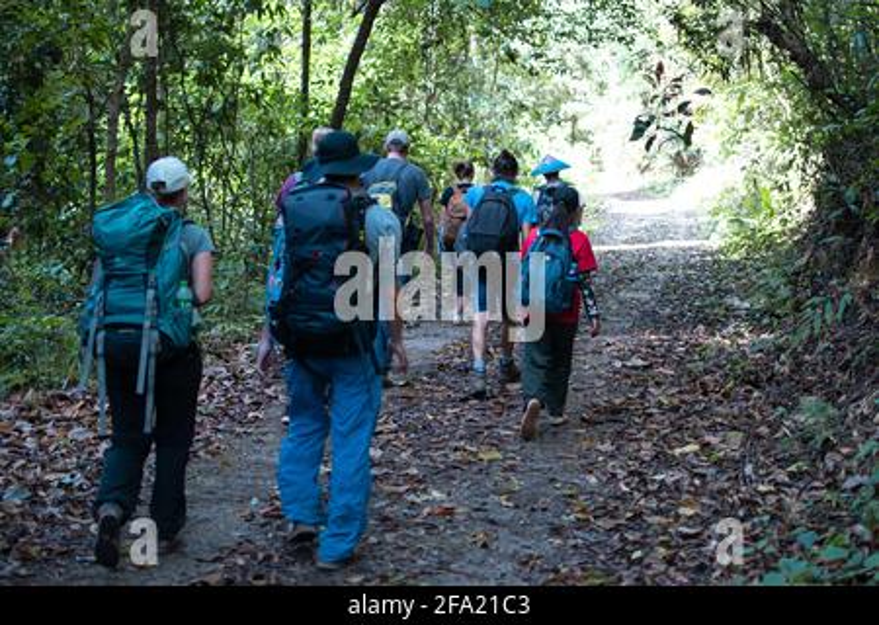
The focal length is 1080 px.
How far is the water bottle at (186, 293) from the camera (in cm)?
578.9
